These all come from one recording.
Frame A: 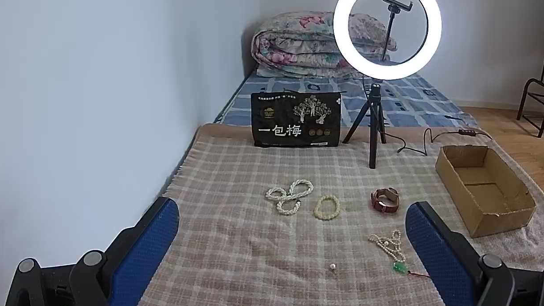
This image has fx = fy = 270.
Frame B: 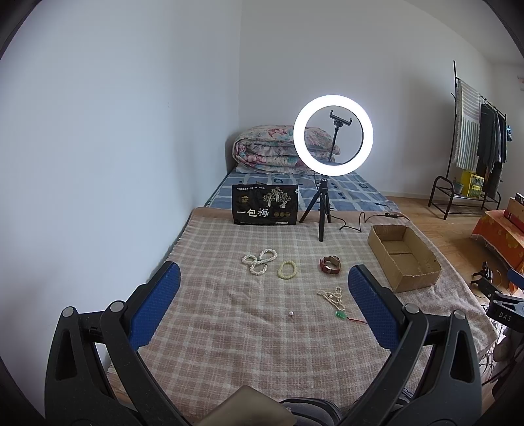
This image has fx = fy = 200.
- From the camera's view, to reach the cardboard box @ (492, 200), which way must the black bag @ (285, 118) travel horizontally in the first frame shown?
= right
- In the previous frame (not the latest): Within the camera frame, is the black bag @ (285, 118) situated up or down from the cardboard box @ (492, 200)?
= up
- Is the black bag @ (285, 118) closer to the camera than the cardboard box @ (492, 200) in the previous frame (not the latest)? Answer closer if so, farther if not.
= farther
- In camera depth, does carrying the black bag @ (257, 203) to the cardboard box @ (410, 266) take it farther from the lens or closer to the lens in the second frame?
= closer
